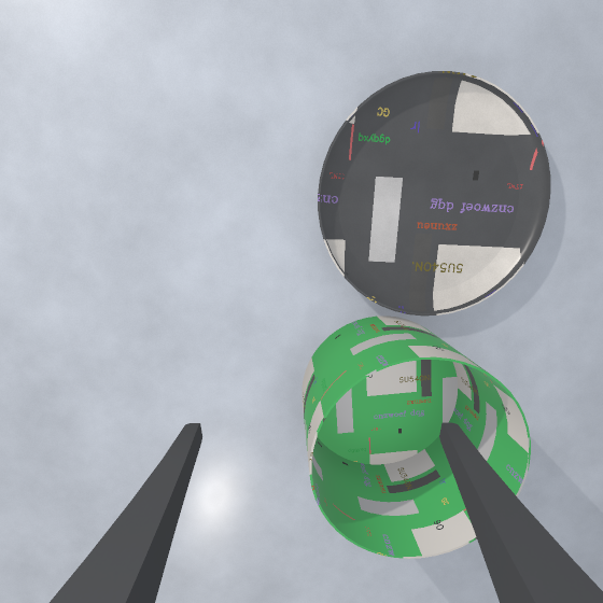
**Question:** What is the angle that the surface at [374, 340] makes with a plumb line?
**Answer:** 0°

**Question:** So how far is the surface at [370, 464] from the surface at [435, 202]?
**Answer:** 9 inches

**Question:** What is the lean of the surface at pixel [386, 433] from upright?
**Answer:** 90°

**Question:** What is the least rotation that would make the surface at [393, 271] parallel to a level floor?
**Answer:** 0°

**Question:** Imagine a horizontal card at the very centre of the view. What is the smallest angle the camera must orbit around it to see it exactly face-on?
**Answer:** 12°

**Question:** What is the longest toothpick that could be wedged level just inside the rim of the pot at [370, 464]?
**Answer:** 5 inches

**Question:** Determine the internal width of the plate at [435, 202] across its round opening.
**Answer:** 7 inches

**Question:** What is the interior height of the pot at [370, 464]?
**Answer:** 4 inches

